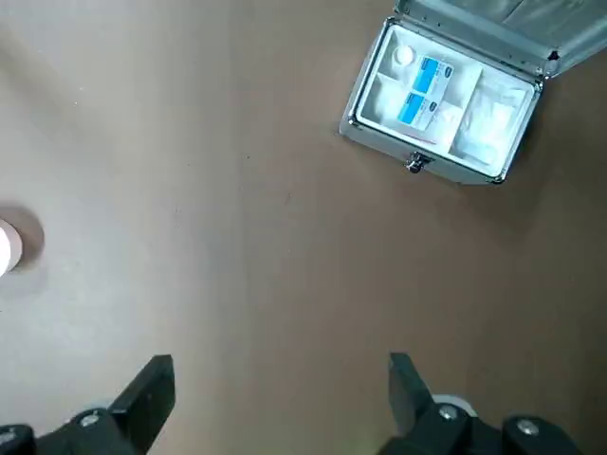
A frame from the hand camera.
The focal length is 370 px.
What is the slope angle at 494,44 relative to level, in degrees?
27
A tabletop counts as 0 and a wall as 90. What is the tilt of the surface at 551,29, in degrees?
84
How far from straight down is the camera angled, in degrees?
6
